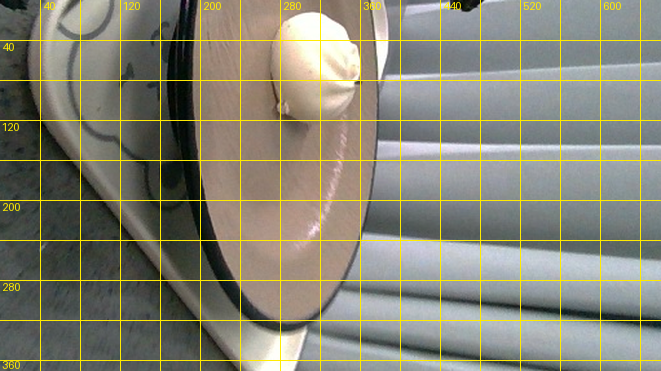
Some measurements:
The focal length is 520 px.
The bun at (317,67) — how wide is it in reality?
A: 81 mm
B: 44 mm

B

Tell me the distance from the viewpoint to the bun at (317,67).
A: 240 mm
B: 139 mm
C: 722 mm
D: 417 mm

A

